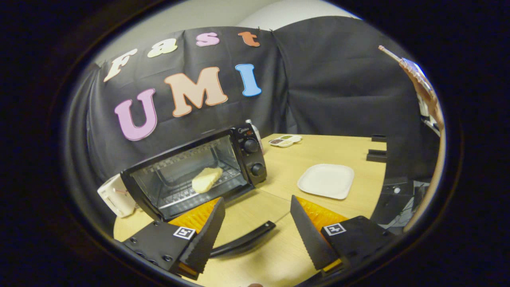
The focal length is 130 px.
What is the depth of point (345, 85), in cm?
64.5
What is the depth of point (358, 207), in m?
0.170
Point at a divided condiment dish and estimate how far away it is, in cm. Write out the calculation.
Location: (285, 140)
Edge pixels: (269, 141), (299, 141)
Apparent size = 299 - 269 = 30 px
Physical size ~ 16.2 cm
Distance = focal length * physical size / apparent size = 130 * 16.2 / 30 = 70.2 cm
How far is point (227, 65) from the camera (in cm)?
69.0
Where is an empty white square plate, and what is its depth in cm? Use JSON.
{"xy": [326, 180], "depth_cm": 28.7}
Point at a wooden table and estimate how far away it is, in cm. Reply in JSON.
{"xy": [318, 151], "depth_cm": 47.1}
